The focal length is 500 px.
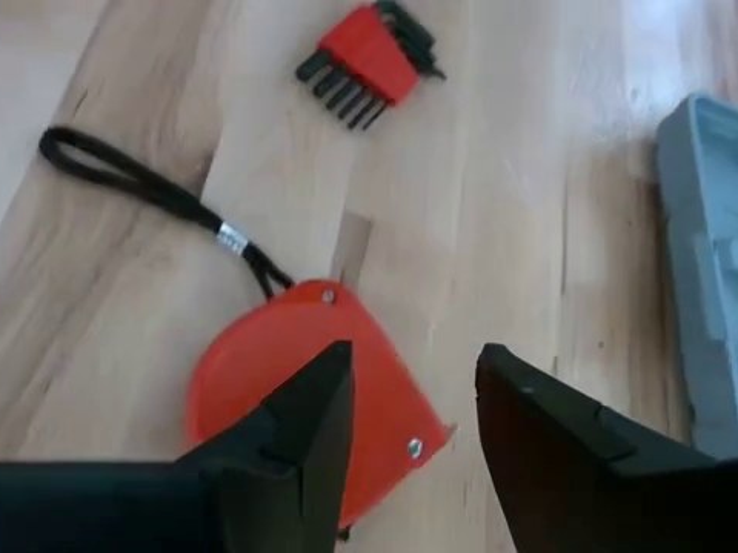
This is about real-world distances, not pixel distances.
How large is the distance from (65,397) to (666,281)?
9.14 inches

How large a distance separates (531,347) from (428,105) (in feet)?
0.33

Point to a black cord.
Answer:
(140, 194)

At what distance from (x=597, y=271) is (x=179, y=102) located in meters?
0.17

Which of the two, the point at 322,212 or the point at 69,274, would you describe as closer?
the point at 69,274

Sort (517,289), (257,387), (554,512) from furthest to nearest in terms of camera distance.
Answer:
(517,289) → (257,387) → (554,512)

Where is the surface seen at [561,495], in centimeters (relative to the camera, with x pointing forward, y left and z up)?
(6.7, -2.6, -3.0)

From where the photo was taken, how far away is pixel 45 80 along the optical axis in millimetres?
141

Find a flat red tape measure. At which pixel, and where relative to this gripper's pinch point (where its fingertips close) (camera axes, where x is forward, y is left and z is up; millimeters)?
(257, 363), offset (12, 38, -1)

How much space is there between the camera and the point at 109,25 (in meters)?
0.15

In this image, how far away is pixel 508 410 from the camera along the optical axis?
0.276ft

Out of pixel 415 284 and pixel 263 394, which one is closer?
pixel 263 394

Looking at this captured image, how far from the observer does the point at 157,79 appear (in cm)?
15.4

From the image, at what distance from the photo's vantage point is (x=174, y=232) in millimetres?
143

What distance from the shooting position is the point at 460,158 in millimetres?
193

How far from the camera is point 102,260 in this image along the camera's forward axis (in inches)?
5.26

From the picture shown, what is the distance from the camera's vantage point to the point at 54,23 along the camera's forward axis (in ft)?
0.48

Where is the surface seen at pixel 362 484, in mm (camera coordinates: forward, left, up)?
(123, 2, -52)

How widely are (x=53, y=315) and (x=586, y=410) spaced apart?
12.4cm
